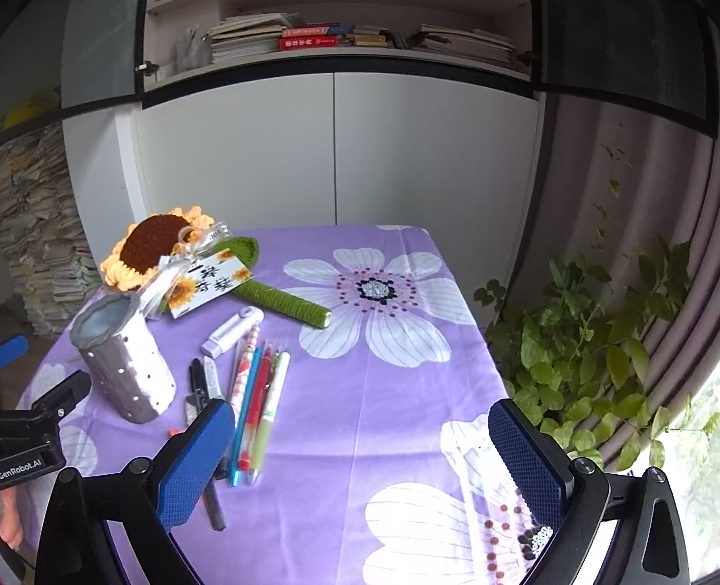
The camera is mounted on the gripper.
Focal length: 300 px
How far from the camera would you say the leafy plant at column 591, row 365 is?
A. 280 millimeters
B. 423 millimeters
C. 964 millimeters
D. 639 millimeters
B. 423 millimeters
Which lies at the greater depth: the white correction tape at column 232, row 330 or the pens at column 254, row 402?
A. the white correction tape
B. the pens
A. the white correction tape
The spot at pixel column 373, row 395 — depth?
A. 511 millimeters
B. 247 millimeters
B. 247 millimeters
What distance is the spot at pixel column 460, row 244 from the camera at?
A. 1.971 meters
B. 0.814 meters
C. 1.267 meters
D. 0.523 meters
B. 0.814 meters
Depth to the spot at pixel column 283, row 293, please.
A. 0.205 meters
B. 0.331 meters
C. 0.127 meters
B. 0.331 meters
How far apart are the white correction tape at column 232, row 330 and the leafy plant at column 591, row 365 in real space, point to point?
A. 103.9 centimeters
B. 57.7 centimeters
B. 57.7 centimeters
